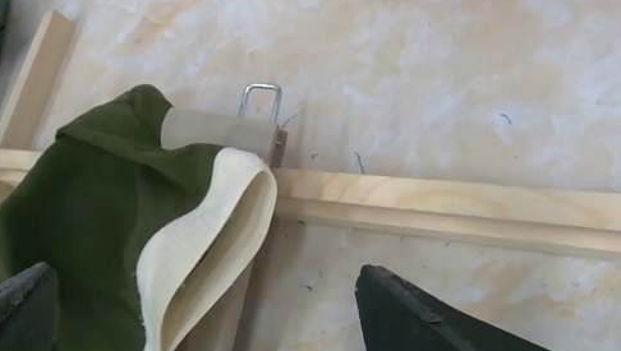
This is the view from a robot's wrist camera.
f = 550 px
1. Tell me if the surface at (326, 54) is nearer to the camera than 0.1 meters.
No.
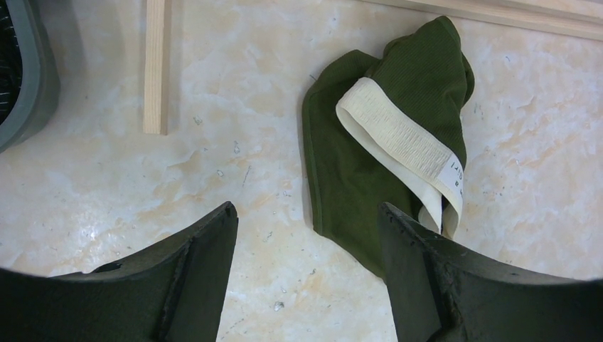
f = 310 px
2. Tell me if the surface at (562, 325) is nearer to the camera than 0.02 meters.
No.
